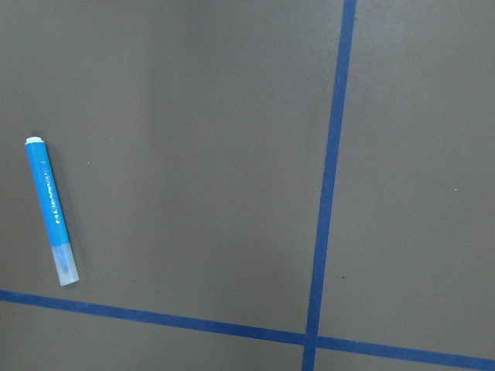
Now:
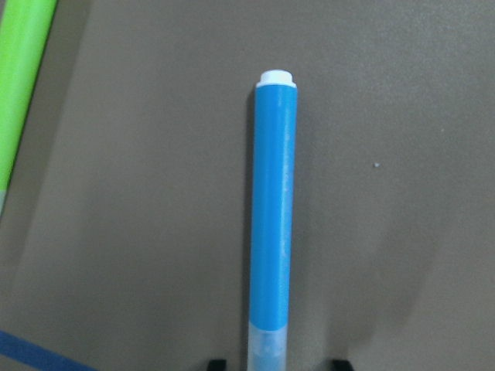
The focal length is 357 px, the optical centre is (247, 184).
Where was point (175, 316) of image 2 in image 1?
[26, 254]
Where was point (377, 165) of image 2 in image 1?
[88, 162]
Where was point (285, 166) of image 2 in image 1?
[43, 175]
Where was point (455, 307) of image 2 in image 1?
[141, 216]
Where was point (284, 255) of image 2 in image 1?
[53, 212]
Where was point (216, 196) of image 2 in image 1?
[29, 196]
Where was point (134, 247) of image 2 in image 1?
[2, 228]
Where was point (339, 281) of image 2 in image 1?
[89, 219]
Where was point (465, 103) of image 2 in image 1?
[118, 125]
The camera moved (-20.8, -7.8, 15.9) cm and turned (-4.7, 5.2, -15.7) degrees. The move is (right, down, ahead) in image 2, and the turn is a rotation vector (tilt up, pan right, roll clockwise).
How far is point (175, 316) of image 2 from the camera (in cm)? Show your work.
Same point in image 1: (26, 254)
Lens distortion: small
Corrected for the turn = (26, 254) rotated by (4.7, -5.2, 15.7) degrees = (-27, 158)
Parallax in x = -27 - 175 = -202 px
Pixels from centre = -27 - 247 = -274 px
Depth = (focal length * move right - pixels from centre * move ahead) / parallax = (357 * (-20.8) - (-274) * 15.9) / (-202) = (-7425.6 - (-4356.6)) / (-202) = -3069 / (-202) = 15.2 cm
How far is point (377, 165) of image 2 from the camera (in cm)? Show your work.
Same point in image 1: (88, 162)
Lens distortion: small
Corrected for the turn = (88, 162) rotated by (4.7, -5.2, 15.7) degrees = (62, 82)
Parallax in x = 62 - 377 = -315 px
Pixels from centre = 62 - 247 = -185 px
Depth = (focal length * move right - pixels from centre * move ahead) / parallax = (357 * (-20.8) - (-185) * 15.9) / (-315) = (-7425.6 - (-2941.5)) / (-315) = -4484.1 / (-315) = 14.2 cm
